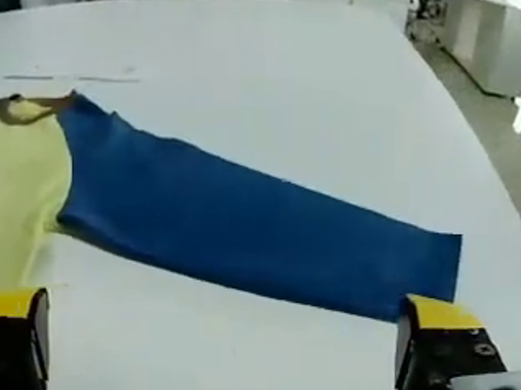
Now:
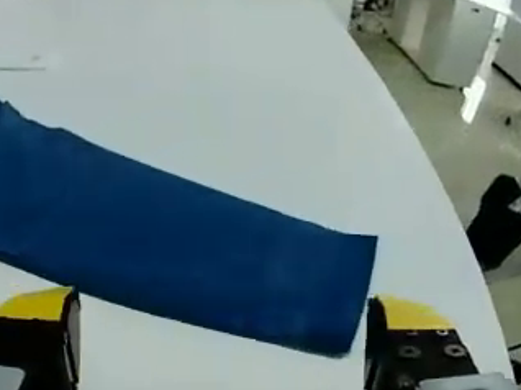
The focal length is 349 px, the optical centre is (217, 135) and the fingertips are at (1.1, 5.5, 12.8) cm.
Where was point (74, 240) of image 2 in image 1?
[207, 241]
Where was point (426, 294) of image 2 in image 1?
[488, 293]
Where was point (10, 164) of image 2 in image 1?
[130, 172]
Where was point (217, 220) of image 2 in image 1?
[327, 221]
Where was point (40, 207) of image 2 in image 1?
[168, 211]
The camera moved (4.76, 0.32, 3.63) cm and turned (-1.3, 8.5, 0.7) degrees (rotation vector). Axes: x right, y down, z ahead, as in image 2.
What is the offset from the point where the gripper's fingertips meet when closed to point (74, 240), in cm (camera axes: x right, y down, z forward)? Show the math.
Same point in image 1: (207, 241)
Lens distortion: too large to triangulate
Depth ~ 19.6 cm
Right of the camera ~ -8.8 cm
Down from the camera ~ 6.5 cm
From the fingertips = (right, down, depth) - fingertips = (-8.8, 6.5, 19.6) - (1.1, 5.5, 12.8) = (-9.9, 1.0, 6.8) cm
Would the fingertips close on that exact spot? no
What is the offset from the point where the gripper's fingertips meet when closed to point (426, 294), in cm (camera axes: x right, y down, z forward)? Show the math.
Same point in image 1: (488, 293)
Lens distortion: too large to triangulate
Depth ~ 16.8 cm
Right of the camera ~ 12.8 cm
Down from the camera ~ 9.7 cm
From the fingertips = (right, down, depth) - fingertips = (12.8, 9.7, 16.8) - (1.1, 5.5, 12.8) = (11.7, 4.2, 4.0) cm
Would the fingertips close on that exact spot? no
